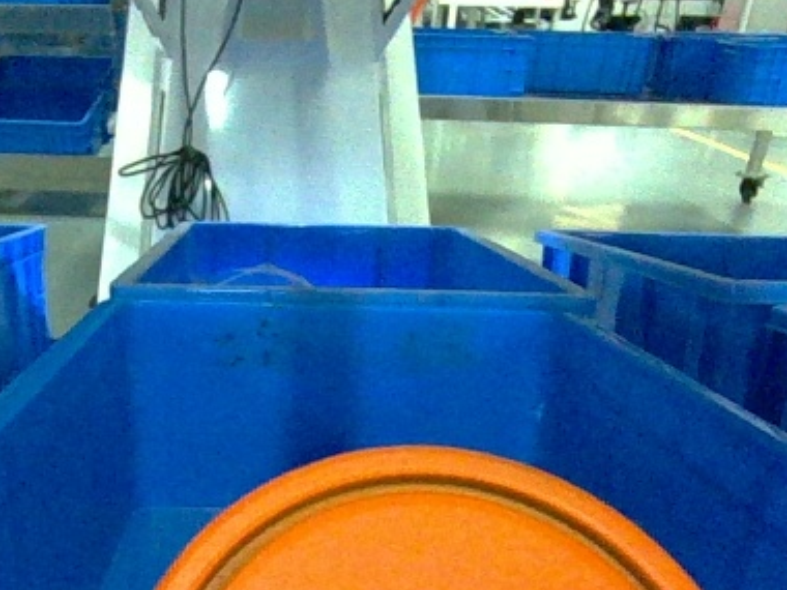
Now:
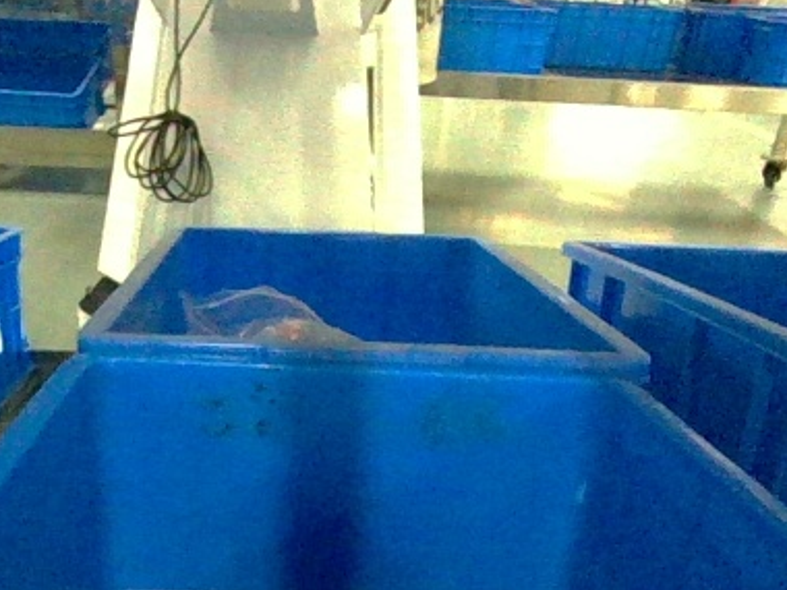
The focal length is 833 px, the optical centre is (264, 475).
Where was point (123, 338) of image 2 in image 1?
[148, 286]
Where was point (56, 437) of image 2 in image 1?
[99, 350]
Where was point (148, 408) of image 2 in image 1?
[170, 342]
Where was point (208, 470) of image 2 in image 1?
[221, 396]
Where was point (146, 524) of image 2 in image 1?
[168, 445]
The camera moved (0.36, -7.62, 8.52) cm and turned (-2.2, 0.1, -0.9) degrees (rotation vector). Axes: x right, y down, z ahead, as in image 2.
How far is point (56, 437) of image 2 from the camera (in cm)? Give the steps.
Same point in image 1: (99, 350)
Lens distortion: small
Without the rotation = (99, 350) rotated by (2.2, -0.1, 0.9) degrees = (99, 314)
Disparity in y = 314 - 437 = -123 px
Pixels from centre = 314 - 475 = -161 px
Depth = (focal length * move down - pixels from centre * move ahead) / disparity = (833 * (-7.62) - (-161) * 8.52) / (-123) = (-6347.46 - (-1371.72)) / (-123) = -4975.74 / (-123) = 40.5 cm
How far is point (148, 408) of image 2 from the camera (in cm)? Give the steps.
Same point in image 1: (170, 342)
Lens distortion: small
Without the rotation = (170, 342) rotated by (2.2, -0.1, 0.9) degrees = (170, 307)
Disparity in y = 307 - 408 = -101 px
Pixels from centre = 307 - 475 = -168 px
Depth = (focal length * move down - pixels from centre * move ahead) / disparity = (833 * (-7.62) - (-168) * 8.52) / (-101) = (-6347.46 - (-1431.36)) / (-101) = -4916.1 / (-101) = 48.7 cm
